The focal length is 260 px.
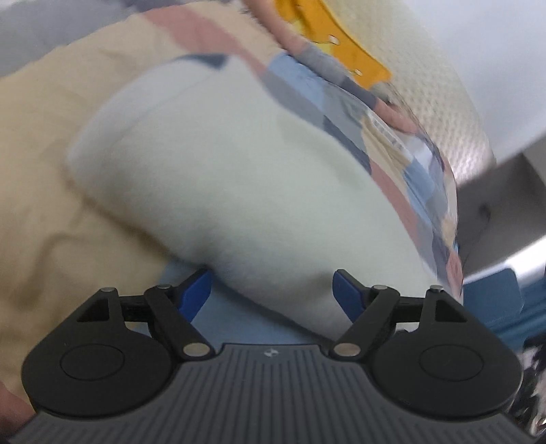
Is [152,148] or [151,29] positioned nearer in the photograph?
[152,148]

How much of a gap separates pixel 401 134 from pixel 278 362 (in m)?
1.016

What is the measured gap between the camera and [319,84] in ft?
2.131

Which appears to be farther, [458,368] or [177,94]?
[177,94]

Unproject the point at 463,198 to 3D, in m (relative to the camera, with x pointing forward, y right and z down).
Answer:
(1.443, 1.361, -0.119)

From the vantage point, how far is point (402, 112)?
1046 mm

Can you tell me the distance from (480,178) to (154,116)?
189.5 centimetres

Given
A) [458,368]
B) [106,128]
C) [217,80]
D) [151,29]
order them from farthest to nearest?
[151,29]
[217,80]
[106,128]
[458,368]

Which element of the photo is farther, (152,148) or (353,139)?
(353,139)

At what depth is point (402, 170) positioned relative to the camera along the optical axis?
2.603 ft

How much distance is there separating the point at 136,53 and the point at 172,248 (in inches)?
10.08

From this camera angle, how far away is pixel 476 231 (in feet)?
4.753

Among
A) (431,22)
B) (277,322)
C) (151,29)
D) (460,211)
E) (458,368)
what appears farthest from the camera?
(460,211)

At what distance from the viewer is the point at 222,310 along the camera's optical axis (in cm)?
17.3

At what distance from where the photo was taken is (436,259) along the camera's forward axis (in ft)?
2.419

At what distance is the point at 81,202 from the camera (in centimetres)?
13.7

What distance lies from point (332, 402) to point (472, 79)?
1.643 m

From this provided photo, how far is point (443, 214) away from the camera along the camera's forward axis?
903 mm

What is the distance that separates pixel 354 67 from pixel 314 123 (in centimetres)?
59.6

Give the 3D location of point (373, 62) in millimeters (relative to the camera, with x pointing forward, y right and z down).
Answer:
(898, 433, -659)

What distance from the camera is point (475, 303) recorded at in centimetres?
122.4

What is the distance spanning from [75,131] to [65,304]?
0.133m

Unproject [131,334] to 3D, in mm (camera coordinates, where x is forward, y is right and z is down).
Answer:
(60, -41, 35)
